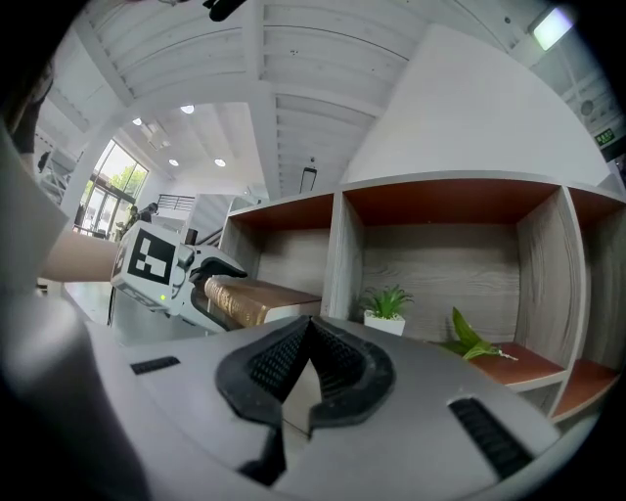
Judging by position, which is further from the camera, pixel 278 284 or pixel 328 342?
pixel 278 284

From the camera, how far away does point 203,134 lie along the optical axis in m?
2.631

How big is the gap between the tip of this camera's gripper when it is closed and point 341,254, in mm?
94

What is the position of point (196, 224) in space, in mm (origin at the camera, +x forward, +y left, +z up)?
(2636, 2482, 446)

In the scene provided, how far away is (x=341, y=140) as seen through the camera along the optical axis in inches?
66.05

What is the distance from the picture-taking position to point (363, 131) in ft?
4.860

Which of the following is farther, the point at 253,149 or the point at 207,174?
the point at 207,174

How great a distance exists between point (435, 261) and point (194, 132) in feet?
15.854

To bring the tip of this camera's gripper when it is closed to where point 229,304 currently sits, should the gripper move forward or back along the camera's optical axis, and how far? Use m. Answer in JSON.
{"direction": "forward", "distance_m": 0.099}

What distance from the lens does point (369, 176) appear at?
134.8cm

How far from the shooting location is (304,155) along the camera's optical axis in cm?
202.9

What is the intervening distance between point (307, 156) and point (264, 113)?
2.947 feet

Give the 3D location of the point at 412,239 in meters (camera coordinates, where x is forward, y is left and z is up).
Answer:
(0.237, -0.178, 0.012)

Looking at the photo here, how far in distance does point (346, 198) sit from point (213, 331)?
0.906 feet

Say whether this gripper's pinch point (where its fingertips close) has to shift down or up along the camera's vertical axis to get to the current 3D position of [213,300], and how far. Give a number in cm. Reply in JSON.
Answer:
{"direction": "down", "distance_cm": 5.4}

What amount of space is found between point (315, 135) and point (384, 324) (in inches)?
84.24

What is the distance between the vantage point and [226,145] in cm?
305.0

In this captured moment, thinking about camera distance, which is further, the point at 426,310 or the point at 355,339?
the point at 426,310

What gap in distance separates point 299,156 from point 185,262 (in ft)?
7.745

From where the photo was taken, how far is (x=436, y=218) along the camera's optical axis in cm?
20.2

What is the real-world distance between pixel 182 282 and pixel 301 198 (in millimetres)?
211

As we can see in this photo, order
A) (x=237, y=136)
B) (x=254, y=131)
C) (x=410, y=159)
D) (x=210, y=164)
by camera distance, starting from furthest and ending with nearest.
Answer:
(x=210, y=164), (x=237, y=136), (x=254, y=131), (x=410, y=159)

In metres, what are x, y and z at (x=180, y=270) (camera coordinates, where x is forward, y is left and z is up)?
(0.157, 0.177, -0.033)

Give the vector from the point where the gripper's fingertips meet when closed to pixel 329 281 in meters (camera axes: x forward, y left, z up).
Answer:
(0.058, -0.025, 0.012)

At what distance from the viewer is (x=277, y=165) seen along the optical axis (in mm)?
2250

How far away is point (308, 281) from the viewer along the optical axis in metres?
0.333

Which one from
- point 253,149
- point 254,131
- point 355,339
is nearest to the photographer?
point 355,339
